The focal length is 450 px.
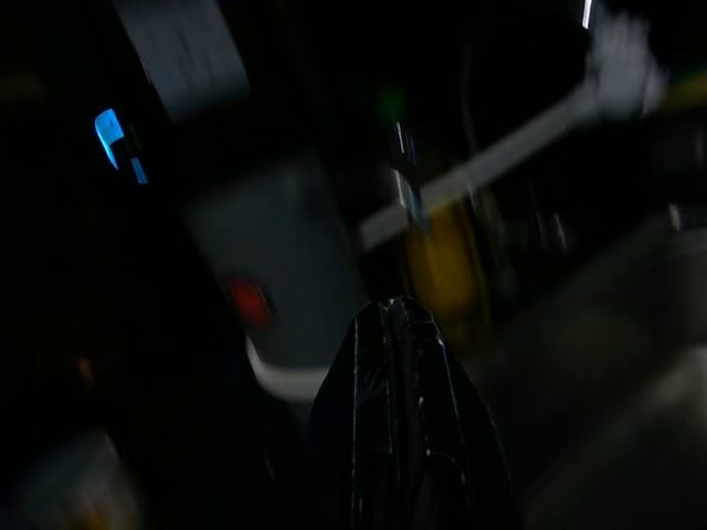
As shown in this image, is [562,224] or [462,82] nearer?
[462,82]

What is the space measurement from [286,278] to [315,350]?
67 mm

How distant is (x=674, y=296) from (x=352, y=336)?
23.74 inches

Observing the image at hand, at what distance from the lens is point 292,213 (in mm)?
323

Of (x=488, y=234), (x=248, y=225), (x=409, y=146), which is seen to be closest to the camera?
(x=248, y=225)

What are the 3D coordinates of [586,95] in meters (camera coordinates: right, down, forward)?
(0.164, -0.118, 0.317)

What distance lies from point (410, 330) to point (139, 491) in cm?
40.0

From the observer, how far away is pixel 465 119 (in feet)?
1.52

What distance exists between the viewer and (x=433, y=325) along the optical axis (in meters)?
0.09

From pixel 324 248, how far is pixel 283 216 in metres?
0.04

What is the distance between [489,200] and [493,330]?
14.3cm

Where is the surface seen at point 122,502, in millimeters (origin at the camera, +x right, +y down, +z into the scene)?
(-188, 195, 359)

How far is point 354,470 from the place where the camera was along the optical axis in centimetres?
6.3

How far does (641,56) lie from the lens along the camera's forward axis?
0.31 metres

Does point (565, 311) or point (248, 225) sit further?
point (565, 311)

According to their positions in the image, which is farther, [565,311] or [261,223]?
[565,311]

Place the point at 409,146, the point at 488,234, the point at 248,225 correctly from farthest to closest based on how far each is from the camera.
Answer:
the point at 488,234, the point at 409,146, the point at 248,225

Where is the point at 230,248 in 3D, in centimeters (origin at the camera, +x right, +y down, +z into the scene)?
(-9.2, -0.9, 32.9)

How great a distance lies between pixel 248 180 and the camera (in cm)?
32.1

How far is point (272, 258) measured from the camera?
33.0 centimetres

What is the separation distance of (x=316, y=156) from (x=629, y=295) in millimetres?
410

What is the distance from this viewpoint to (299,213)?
325mm

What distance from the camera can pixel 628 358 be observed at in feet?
1.75
